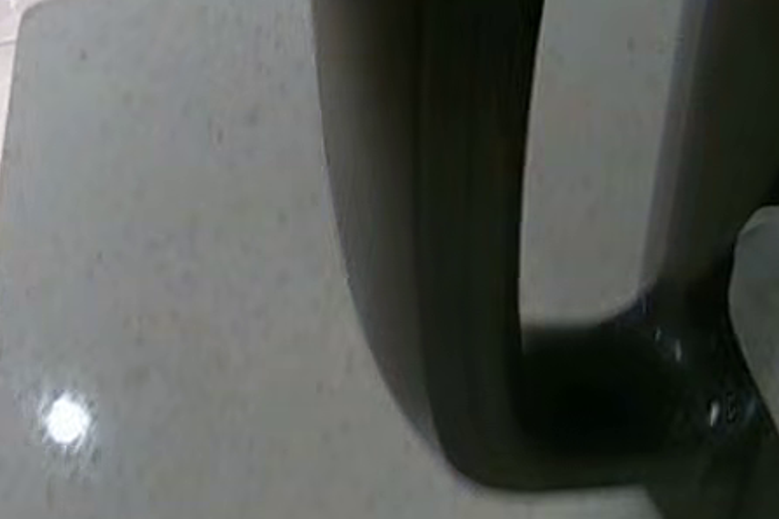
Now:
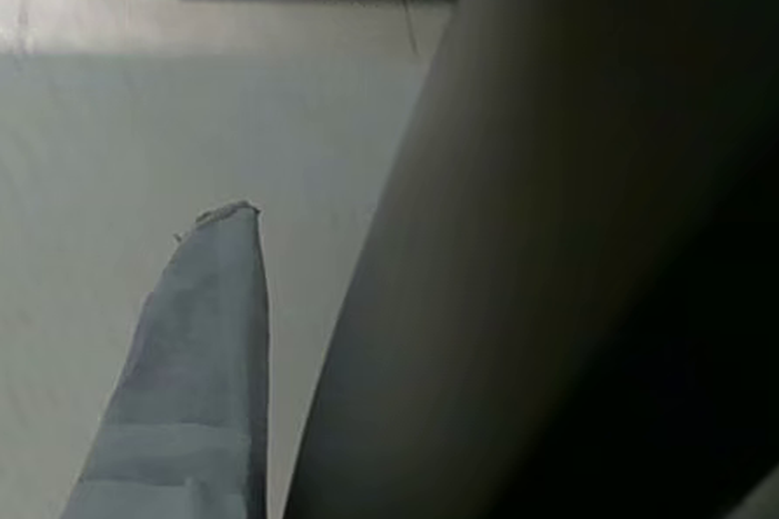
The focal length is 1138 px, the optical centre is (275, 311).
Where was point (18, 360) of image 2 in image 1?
[303, 226]
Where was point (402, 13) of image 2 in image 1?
out of view
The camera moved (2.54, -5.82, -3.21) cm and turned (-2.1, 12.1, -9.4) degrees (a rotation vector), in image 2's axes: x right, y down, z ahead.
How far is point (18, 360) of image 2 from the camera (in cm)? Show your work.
Match in image 1: (303, 226)
Lens distortion: small
Corrected for the turn = (303, 226) rotated by (2.1, -12.1, 9.4) degrees = (78, 168)
Shift in y = 168 - 360 = -192 px
Pixels from centre = 168 - 311 = -143 px
Depth = (focal length · move down - pixels from centre · move ahead) / shift = (1138 · (-5.82) - (-143) · (-3.21)) / (-192) = (-6623.16 - 459.03) / (-192) = -7082.19 / (-192) = 36.9 cm
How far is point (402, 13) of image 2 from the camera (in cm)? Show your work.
Match in image 1: out of view, so can't triangulate
Estimated depth ≈ 175.7 cm
